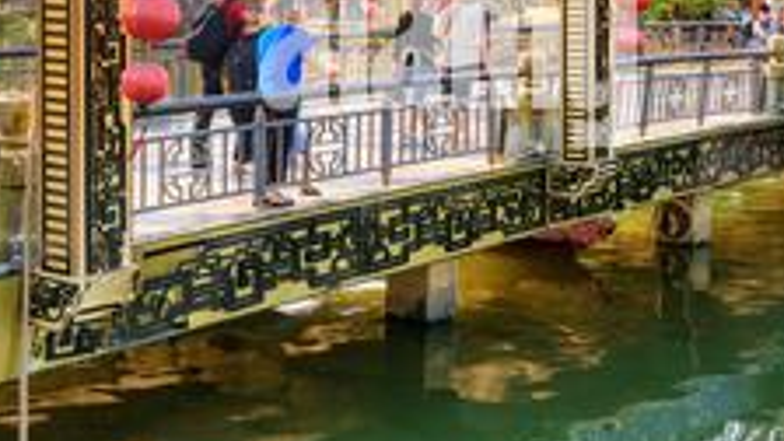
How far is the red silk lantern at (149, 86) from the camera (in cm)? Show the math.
Edge pixels: (120, 84), (170, 84)
Actual size ≈ 25.5 cm
Size in the image = 170 - 120 = 50 px
Focal length ≈ 1480 px
Depth = focal length × actual size / size in the image = 1480 × 25.5 / 50 = 754.8 cm
